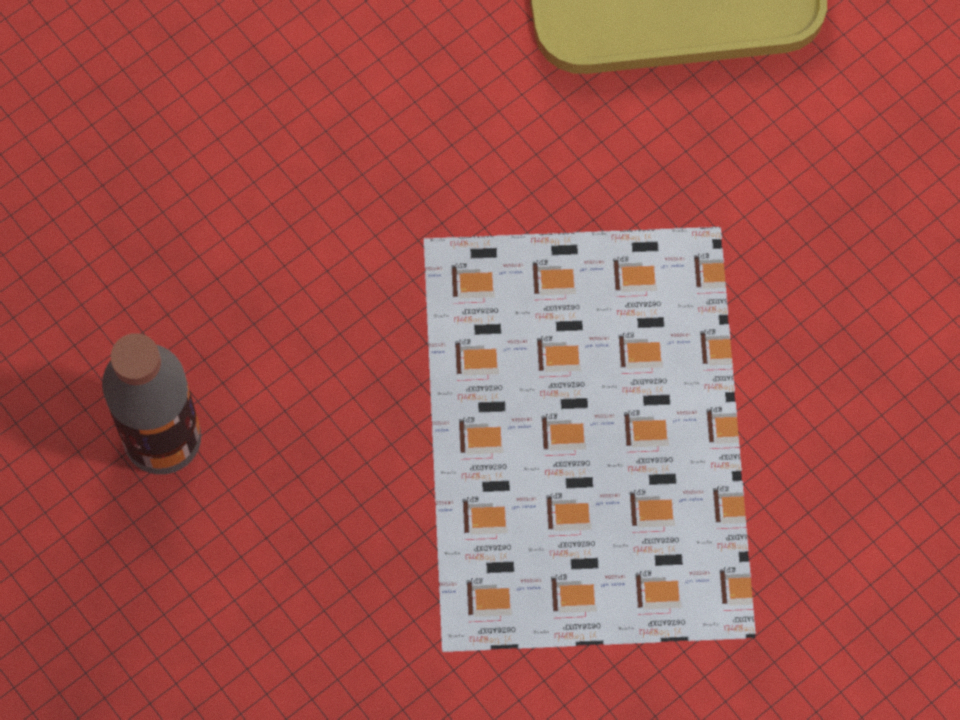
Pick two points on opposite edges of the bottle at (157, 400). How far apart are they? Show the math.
Actual size ≈ 5.2 cm
Opposite edges: (111, 415), (189, 391)
Size in pixels = √((189 - 111)² + (415 - 391)²) = 82 px
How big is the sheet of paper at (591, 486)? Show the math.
Actual size ≈ 29.6 cm
Opposite edges: (580, 232), (598, 644)
Size in pixels = √((598 - 580)² + (644 - 232)²) = 412 px
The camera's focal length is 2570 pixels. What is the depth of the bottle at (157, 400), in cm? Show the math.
Distance = focal length × actual size / size in pixels = 2570 × 5.2 / 82 = 163.0 cm
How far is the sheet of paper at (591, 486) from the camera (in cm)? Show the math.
Distance = focal length × actual size / size in pixels = 2570 × 29.6 / 412 = 184.6 cm
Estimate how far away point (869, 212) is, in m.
1.83
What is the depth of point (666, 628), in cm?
172.4
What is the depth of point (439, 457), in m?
1.76
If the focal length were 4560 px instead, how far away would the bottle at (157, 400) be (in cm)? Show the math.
Distance = focal length × actual size / size in pixels = 4560 × 5.2 / 82 = 289.2 cm
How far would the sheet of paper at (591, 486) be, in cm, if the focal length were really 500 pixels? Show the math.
Distance = focal length × actual size / size in pixels = 500 × 29.6 / 412 = 35.9 cm
